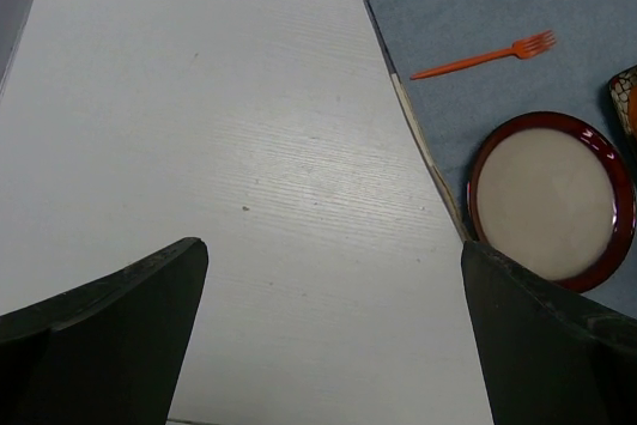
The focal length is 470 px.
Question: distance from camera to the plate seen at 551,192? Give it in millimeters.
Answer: ~528 millimetres.

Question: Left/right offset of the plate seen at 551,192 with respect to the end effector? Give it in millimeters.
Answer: 231 millimetres right.

